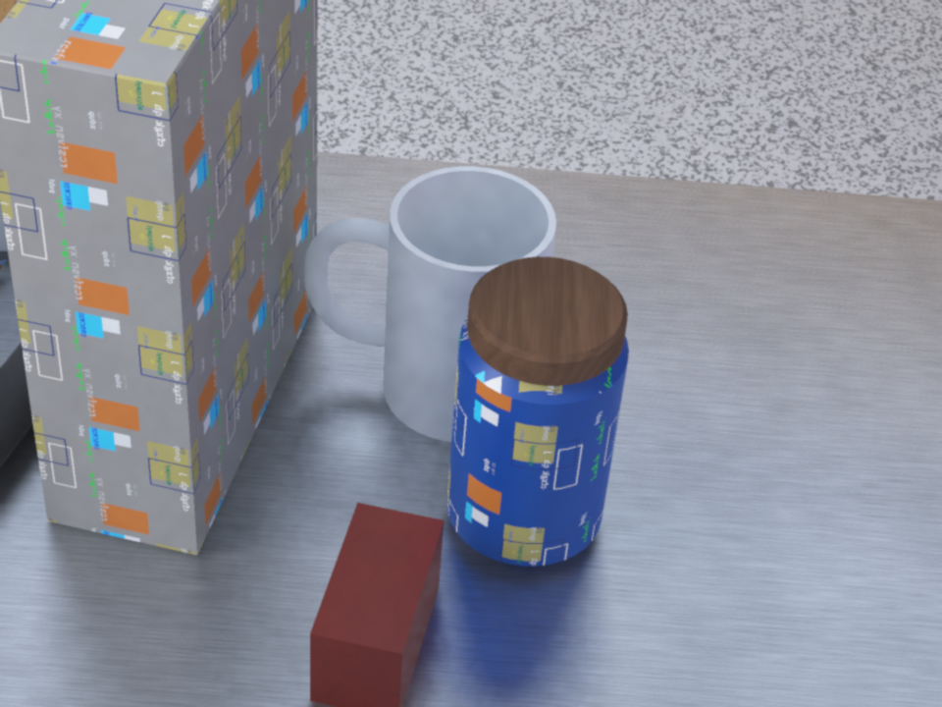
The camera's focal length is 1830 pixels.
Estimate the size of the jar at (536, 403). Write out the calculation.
True size ≈ 12.4 cm
Edges: (516, 565), (555, 258)
Size in the image = √((555 − 516)² + (565 − 258)²) = 309 px
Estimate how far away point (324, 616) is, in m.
0.66
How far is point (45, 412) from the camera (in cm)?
68.8
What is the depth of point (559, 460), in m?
0.68
